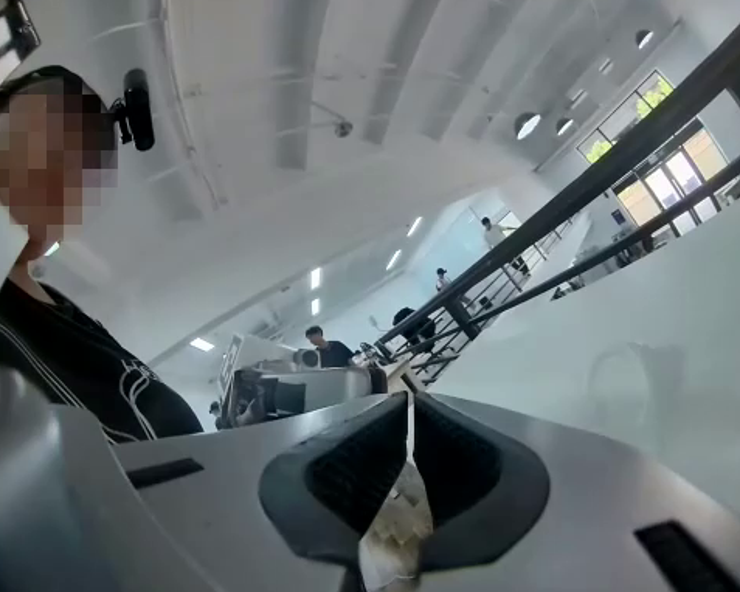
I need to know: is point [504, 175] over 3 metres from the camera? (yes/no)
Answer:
Yes
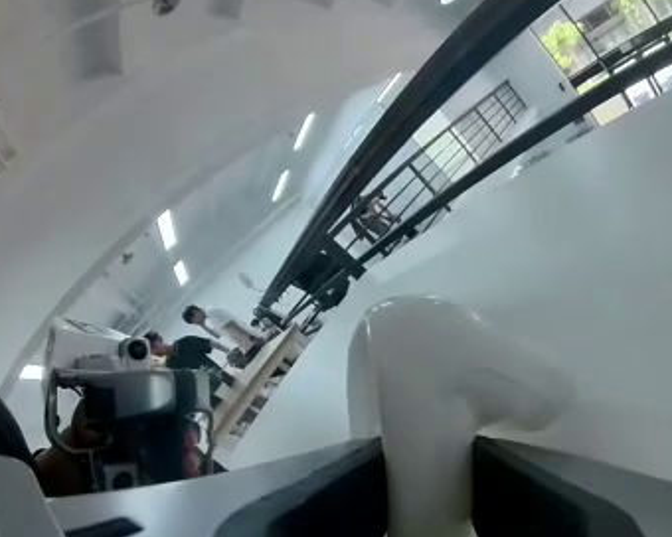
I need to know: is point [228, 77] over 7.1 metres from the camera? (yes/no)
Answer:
No
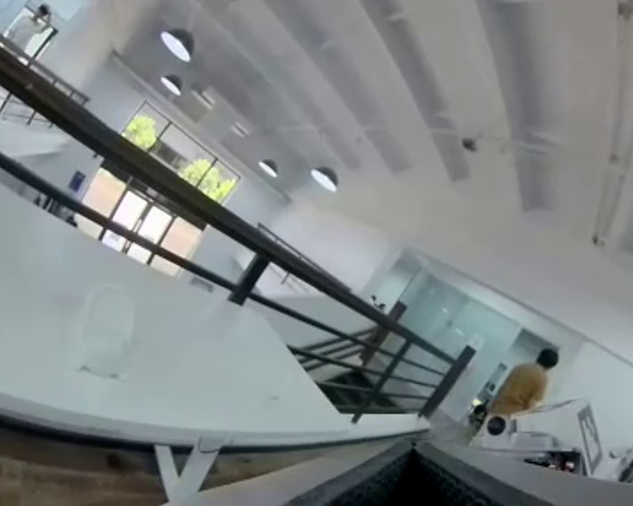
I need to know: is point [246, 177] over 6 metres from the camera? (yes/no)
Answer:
Yes
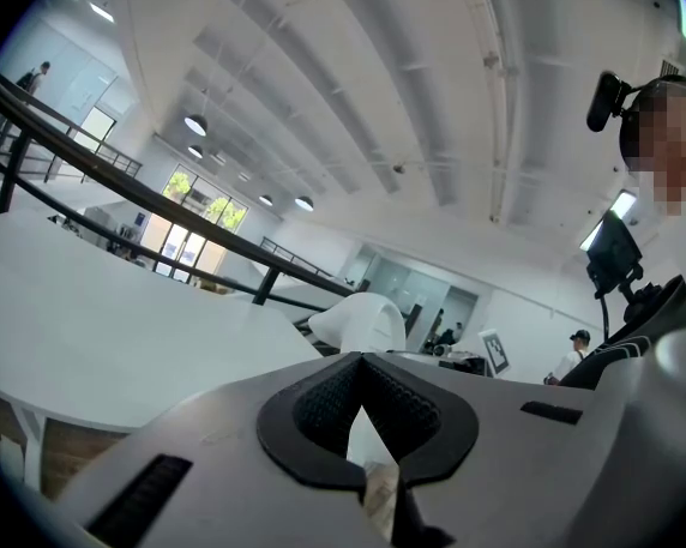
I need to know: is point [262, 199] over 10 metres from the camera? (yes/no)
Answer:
No
